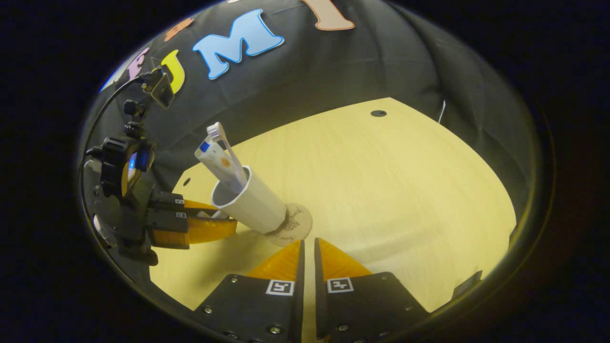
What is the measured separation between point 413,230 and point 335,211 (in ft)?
0.475

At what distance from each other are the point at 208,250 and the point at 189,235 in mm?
187

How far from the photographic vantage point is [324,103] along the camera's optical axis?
0.546 meters

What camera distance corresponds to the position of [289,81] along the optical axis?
0.471m

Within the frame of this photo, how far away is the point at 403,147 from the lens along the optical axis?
1.028ft

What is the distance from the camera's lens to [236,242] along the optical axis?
27.7cm

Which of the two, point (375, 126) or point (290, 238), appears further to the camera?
point (375, 126)

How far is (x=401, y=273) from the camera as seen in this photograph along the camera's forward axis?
144 millimetres

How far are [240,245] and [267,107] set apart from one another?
22.18 inches

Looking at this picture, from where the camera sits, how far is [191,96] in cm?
47.4

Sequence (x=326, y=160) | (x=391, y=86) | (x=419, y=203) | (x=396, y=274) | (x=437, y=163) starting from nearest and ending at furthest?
(x=396, y=274)
(x=419, y=203)
(x=437, y=163)
(x=326, y=160)
(x=391, y=86)

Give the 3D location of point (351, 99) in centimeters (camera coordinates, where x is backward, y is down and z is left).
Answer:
(-52.9, -34.6, -18.6)

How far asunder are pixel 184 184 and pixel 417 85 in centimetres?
120.3

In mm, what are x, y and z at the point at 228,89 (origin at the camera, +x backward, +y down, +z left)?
(-481, -407, 323)

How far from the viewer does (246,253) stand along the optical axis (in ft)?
0.822

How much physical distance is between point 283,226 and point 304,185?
0.114 metres

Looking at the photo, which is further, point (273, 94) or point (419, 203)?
point (273, 94)

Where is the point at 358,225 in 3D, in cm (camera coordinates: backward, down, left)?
(-23.1, 9.5, -8.7)

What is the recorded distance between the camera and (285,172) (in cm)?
39.2

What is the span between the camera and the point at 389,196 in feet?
0.813

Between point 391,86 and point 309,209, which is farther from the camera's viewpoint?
point 391,86

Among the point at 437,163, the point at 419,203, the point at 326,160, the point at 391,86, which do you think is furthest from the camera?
the point at 391,86

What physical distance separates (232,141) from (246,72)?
389mm
